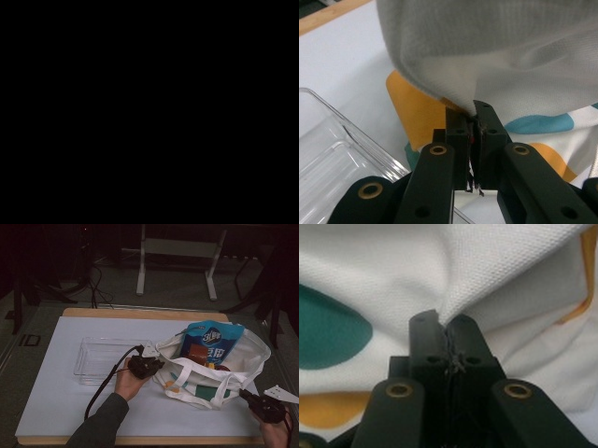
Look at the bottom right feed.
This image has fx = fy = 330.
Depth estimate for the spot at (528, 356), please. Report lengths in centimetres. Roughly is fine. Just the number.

16

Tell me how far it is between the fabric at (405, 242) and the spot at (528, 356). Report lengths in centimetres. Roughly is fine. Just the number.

8

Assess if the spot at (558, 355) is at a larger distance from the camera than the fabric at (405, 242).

Yes.

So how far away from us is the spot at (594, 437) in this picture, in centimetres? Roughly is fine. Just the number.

17

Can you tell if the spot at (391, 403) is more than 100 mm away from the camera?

No.

